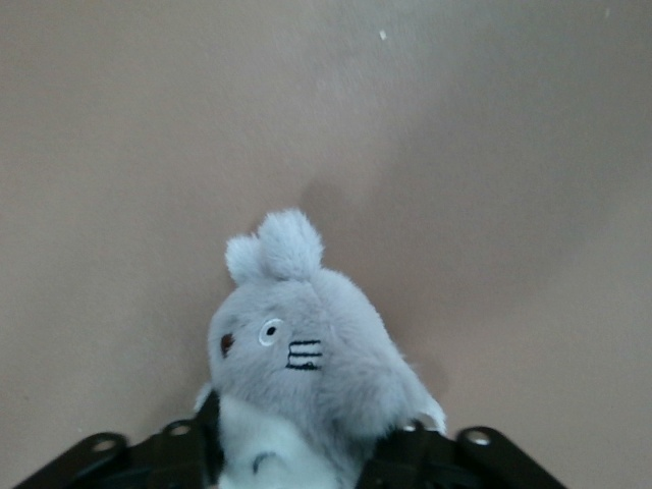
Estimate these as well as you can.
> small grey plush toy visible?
yes
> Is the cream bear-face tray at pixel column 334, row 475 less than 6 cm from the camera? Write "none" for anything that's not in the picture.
none
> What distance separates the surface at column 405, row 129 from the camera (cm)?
17.9 cm
